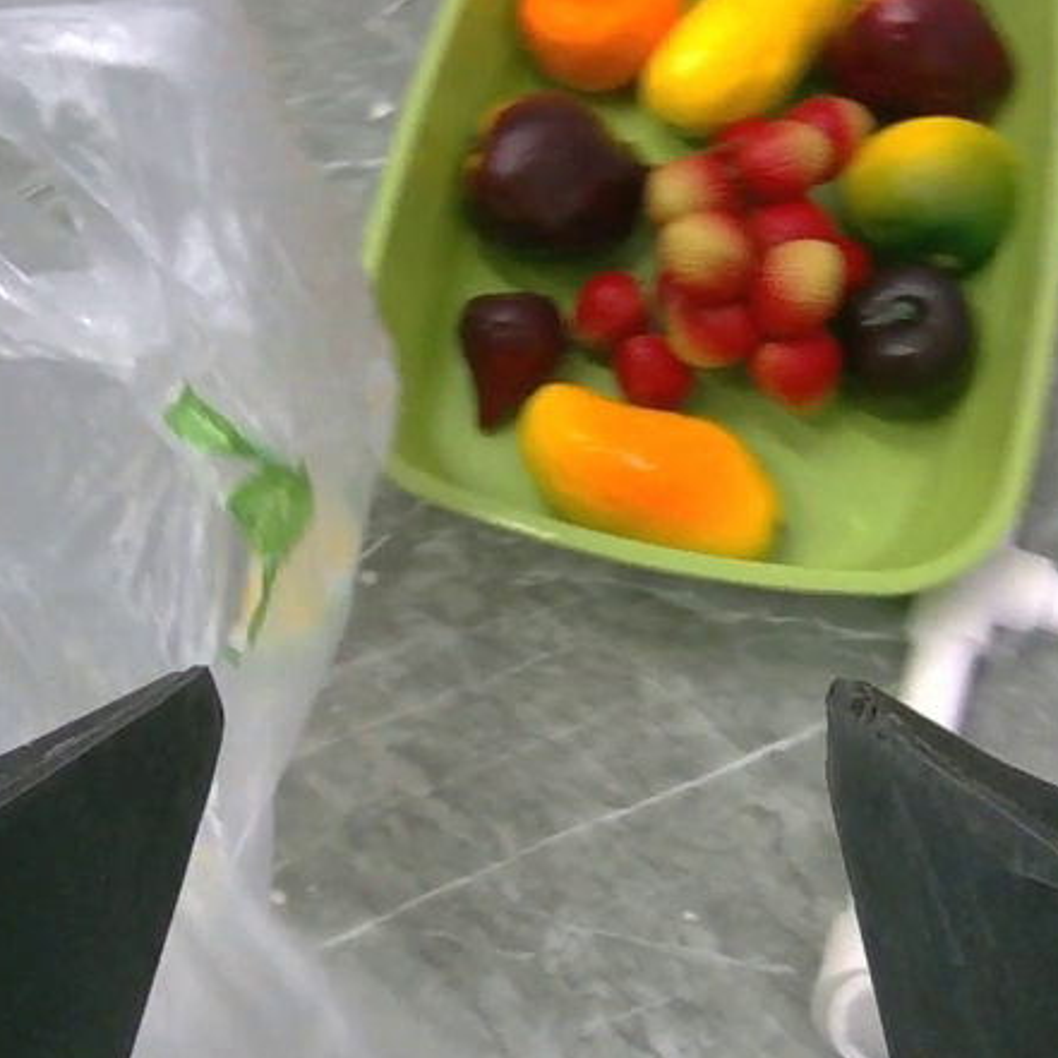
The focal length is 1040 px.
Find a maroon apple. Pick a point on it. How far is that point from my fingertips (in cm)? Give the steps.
Where the fingertips would meet: at (513, 694), depth ≈ 14.9 cm
Maroon apple: at (920, 63), depth ≈ 47.6 cm
Forward = object depth − fingertip depth = 47.6 − 14.9 = 32.7 cm
Right of the fingertips ≈ 17.4 cm
Down from the fingertips ≈ -24.9 cm
Total distance = √(forward² + right² + down²) = √(32.7² + 17.4² + (-24.9)²) = 44.6 cm
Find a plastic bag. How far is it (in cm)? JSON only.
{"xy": [37, 507], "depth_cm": 48.7}
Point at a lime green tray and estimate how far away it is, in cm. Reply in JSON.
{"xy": [905, 495], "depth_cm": 47.1}
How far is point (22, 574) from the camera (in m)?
0.478
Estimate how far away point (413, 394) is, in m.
0.473
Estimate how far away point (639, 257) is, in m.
0.504
